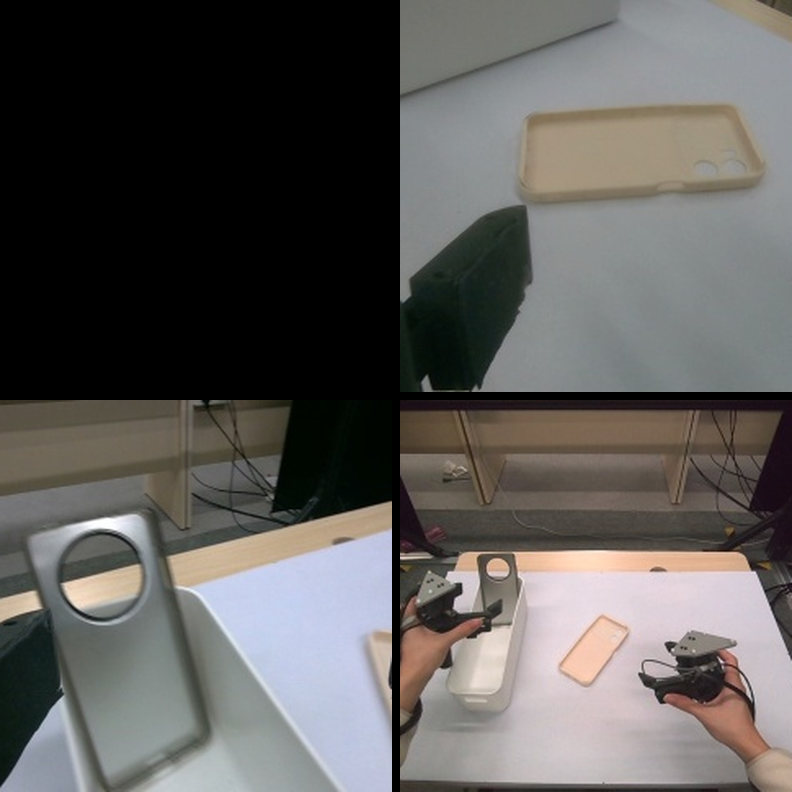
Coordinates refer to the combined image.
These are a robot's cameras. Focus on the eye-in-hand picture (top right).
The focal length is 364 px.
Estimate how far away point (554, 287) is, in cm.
20.0
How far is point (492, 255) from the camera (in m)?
0.07
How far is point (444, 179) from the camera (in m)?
0.24
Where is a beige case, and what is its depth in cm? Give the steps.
Location: (641, 154)
Edge pixels: (518, 159), (753, 143)
Apparent size = √((753 − 518)² + (159 − 143)²) = 236 px
Actual size ≈ 17.0 cm
Distance = focal length × actual size / apparent size = 364 × 17.0 / 236 = 26.2 cm
